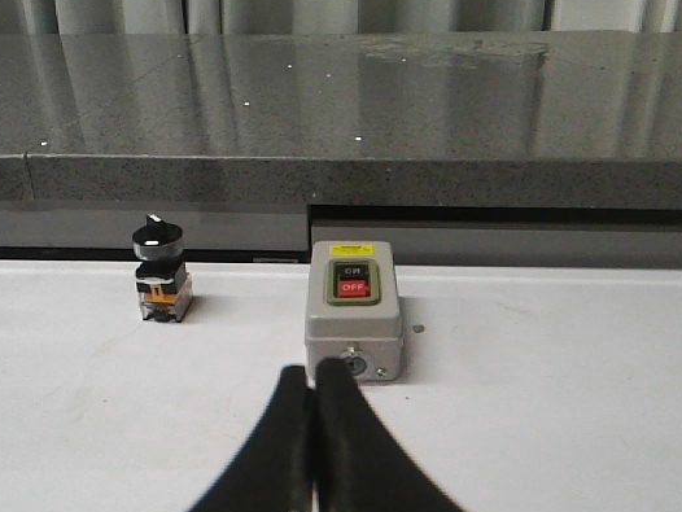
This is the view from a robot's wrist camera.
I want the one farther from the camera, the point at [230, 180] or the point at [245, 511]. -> the point at [230, 180]
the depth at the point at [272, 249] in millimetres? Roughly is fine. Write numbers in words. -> five hundred forty-four millimetres
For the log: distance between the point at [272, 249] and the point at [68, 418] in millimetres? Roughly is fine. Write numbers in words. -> two hundred twenty-four millimetres
